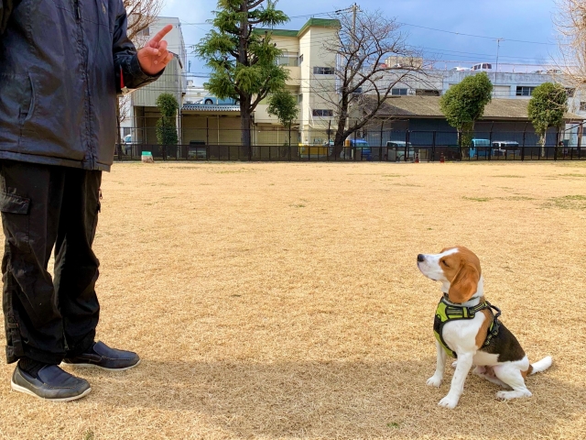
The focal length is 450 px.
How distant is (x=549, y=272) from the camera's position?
3779 millimetres

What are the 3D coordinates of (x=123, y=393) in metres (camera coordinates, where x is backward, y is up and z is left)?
(-1.88, -0.72, 0.71)

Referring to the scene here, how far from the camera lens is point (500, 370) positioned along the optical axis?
1923 millimetres

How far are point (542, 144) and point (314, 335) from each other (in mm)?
35641

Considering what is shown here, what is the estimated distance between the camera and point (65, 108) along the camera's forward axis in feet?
5.52

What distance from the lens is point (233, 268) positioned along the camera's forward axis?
3.81 m

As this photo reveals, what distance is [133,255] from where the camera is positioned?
13.7 ft

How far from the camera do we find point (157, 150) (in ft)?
85.4

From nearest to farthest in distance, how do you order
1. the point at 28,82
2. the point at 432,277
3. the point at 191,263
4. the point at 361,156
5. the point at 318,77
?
1. the point at 28,82
2. the point at 432,277
3. the point at 191,263
4. the point at 361,156
5. the point at 318,77

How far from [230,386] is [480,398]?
107 cm

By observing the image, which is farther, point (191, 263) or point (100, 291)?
point (191, 263)

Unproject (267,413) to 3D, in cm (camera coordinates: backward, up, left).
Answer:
(-177, -76, 10)

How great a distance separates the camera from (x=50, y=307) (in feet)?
5.81

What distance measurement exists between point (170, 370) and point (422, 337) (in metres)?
1.36

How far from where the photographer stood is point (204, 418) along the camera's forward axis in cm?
173

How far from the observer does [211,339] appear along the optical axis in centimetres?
245

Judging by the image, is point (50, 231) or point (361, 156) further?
point (361, 156)

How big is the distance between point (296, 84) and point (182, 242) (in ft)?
117

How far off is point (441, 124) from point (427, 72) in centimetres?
753

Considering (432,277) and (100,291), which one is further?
(100,291)

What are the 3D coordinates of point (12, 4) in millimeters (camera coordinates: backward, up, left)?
(-1545, 734, 956)

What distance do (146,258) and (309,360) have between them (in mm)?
2356

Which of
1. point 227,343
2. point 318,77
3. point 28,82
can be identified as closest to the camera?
point 28,82
